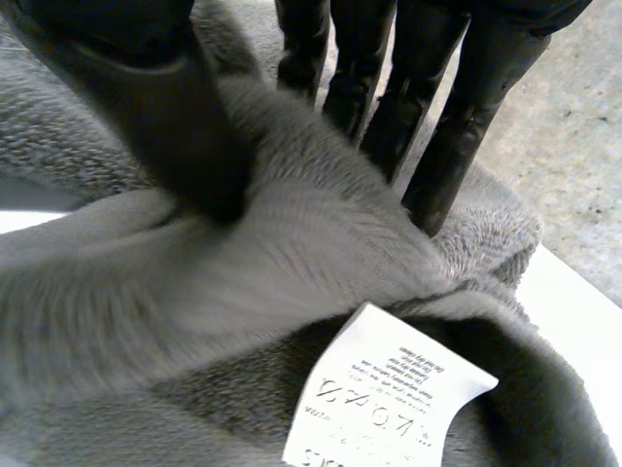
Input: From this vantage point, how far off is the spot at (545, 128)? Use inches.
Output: approx. 20.6 in
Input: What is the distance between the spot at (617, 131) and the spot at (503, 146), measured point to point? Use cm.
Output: approx. 13.0 cm
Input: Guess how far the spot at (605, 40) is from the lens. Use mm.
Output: approx. 476 mm
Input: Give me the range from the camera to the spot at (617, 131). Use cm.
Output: approx. 47.8 cm
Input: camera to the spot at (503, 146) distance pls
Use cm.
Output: approx. 55.5 cm
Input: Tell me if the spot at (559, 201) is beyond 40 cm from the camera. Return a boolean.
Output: true
